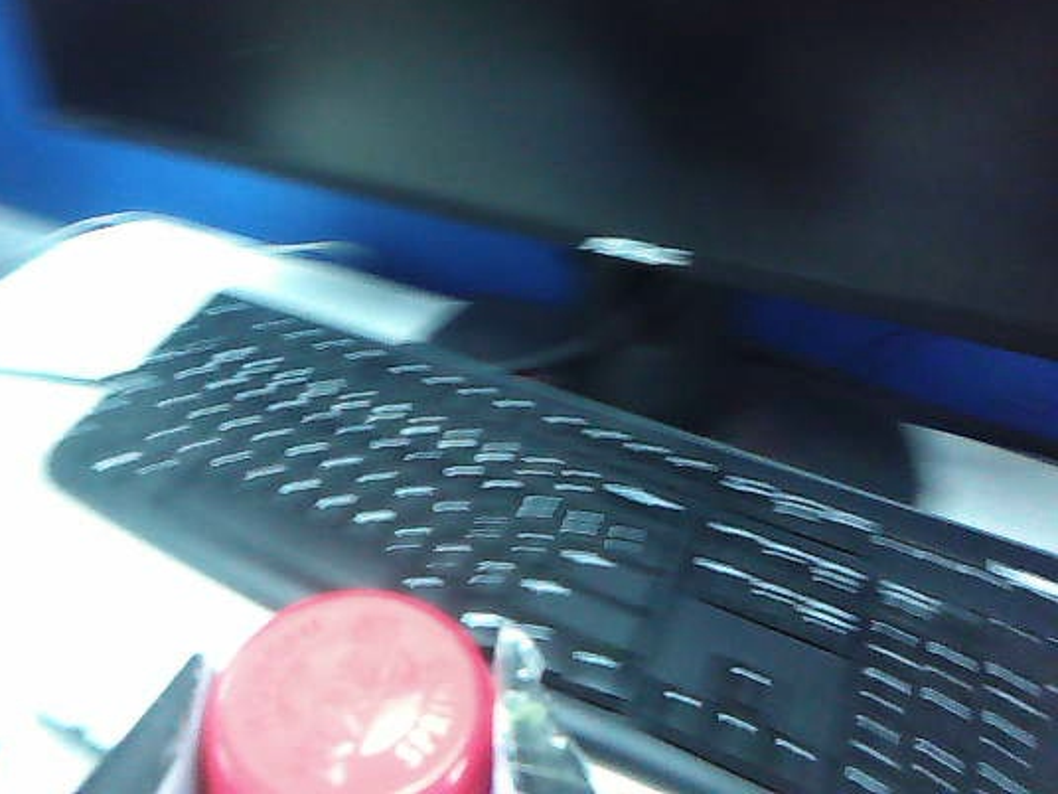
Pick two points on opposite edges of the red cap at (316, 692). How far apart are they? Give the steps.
Actual span: about 2.9 cm
Edges: (212, 692), (492, 692)
Span in the image = 492 - 212 = 280 px
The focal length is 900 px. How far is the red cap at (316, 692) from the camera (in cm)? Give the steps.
Depth = focal length * actual span / span in the image = 900 * 2.9 / 280 = 9.3 cm
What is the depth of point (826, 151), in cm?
28.8
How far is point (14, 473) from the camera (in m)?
0.44
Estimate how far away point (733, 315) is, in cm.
40.1
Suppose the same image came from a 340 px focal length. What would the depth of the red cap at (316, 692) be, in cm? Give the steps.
Depth = focal length * actual span / span in the image = 340 * 2.9 / 280 = 3.5 cm
